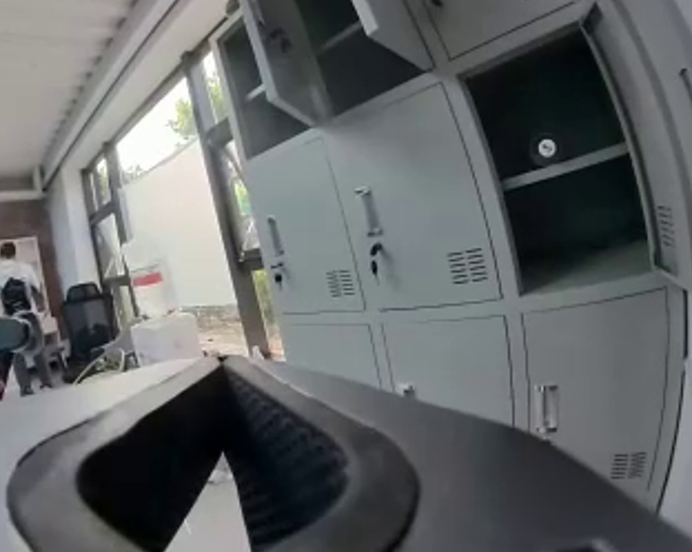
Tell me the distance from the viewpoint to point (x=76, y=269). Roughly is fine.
321 cm
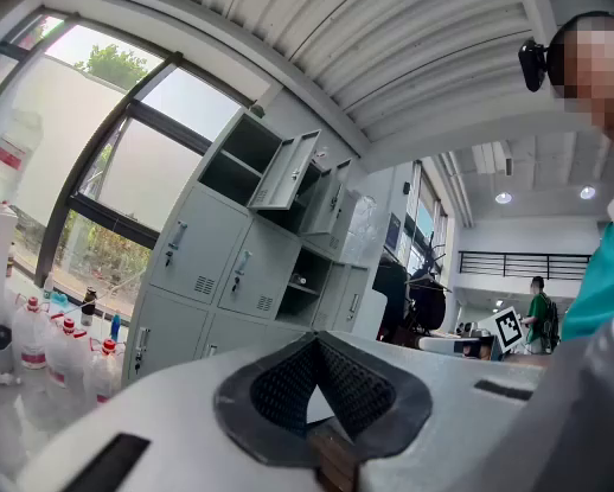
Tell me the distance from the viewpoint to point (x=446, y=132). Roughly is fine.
111 cm
